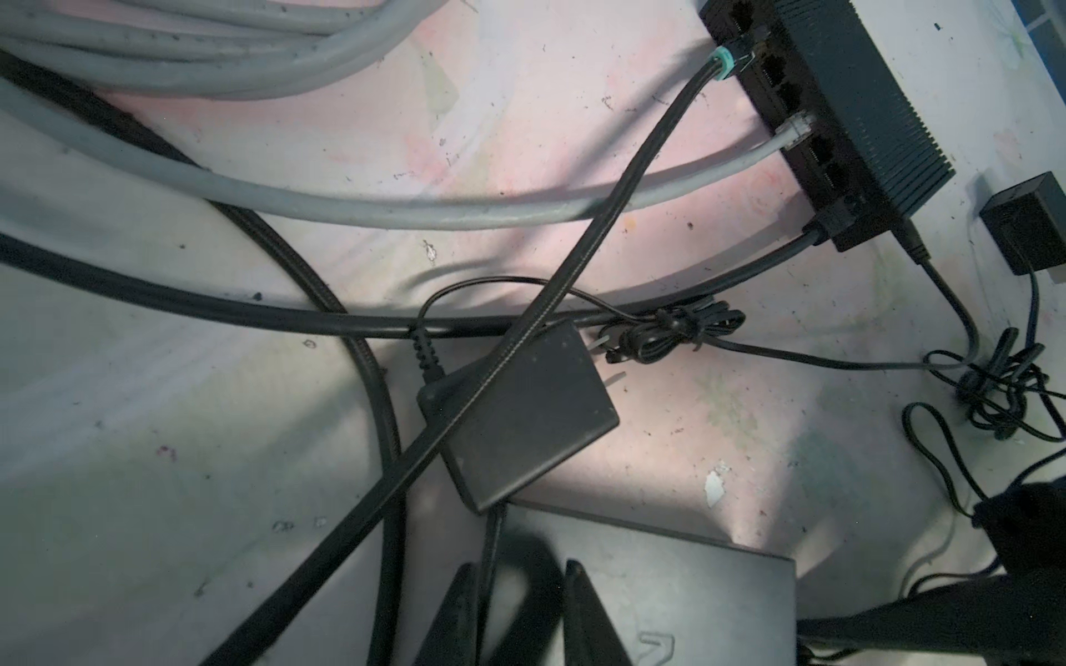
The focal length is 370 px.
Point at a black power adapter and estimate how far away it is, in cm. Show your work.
Location: (542, 412)
Edge pixels: (447, 465), (595, 368)
Size in pixels = sqrt((595 - 447)**2 + (465 - 368)**2) = 177 px
Real size ~ 4.9 cm
Distance = focal length * real size / size in pixels = 370 * 4.9 / 177 = 10.2 cm
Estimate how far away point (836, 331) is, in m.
0.192
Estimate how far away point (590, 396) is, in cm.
11.0
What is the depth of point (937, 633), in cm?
11.5
